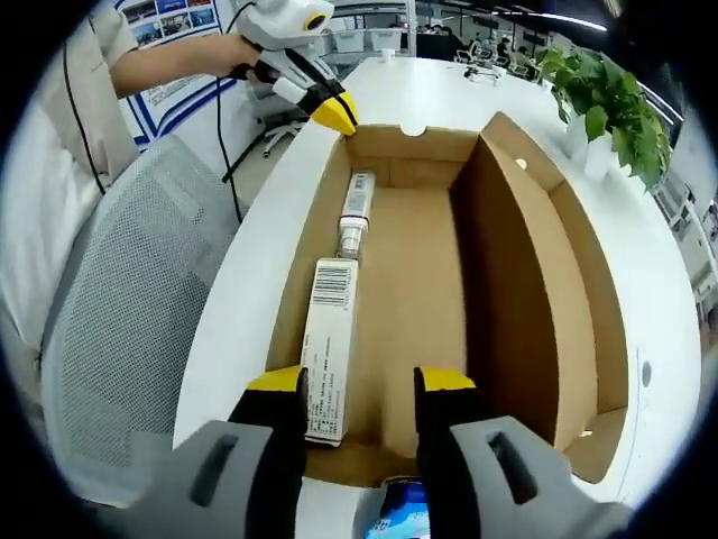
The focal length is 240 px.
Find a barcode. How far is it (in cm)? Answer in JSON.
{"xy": [330, 291], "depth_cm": 14.9}
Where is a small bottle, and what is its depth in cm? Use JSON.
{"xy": [357, 204], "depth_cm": 23.6}
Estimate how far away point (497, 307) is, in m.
0.164
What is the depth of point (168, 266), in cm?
22.1
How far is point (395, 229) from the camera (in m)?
0.250
